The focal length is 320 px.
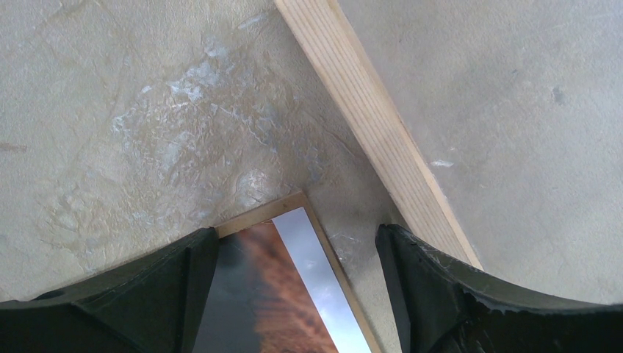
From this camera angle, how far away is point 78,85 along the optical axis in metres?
0.132

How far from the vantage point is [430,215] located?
0.131 metres

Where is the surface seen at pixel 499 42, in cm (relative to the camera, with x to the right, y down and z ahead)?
(7.2, -5.4, 12.3)

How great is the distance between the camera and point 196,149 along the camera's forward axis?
140 millimetres

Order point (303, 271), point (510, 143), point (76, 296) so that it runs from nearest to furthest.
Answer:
1. point (76, 296)
2. point (510, 143)
3. point (303, 271)

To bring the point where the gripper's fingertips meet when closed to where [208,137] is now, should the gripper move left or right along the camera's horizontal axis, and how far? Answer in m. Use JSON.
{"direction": "left", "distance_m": 0.039}

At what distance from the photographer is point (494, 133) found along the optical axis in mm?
135

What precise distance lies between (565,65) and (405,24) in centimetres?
6.7

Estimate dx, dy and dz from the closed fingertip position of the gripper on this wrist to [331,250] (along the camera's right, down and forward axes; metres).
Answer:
(0.015, 0.009, 0.005)

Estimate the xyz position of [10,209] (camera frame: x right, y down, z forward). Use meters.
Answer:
(-0.148, 0.015, 0.151)

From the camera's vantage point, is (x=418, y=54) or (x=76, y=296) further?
(x=418, y=54)

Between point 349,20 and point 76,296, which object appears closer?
point 76,296

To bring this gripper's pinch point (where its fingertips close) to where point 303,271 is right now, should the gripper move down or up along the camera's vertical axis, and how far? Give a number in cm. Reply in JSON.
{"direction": "down", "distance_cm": 2.0}

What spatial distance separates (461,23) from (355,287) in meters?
0.128

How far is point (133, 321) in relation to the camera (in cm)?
7.9

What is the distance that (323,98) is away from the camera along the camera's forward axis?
5.18 inches

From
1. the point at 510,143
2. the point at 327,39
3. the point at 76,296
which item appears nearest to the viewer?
the point at 76,296

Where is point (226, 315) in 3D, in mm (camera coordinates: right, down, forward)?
(-47, 72, 166)

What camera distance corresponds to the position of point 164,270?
0.095 meters

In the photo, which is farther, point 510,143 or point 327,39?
point 510,143

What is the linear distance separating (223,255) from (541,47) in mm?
165

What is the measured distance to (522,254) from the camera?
154 millimetres

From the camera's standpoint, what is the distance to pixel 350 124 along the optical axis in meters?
0.121

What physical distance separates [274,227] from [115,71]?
95 mm

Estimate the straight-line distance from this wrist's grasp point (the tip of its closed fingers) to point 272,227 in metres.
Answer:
0.013

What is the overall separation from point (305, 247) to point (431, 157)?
71mm

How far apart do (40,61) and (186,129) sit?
0.064m
